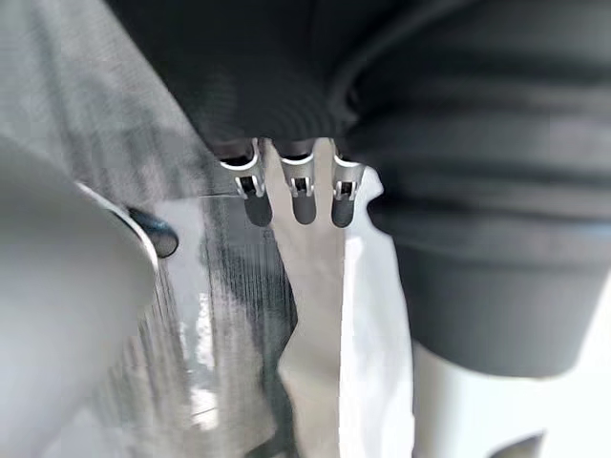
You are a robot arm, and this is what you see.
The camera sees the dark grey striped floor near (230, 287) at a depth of 57.8 cm.
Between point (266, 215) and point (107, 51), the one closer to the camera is point (266, 215).
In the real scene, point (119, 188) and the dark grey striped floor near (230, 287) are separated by 26.3 cm, point to point.
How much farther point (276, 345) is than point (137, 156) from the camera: 10.8 cm.
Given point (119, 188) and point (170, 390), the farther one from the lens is point (170, 390).
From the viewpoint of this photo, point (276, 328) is 60.9 cm away.
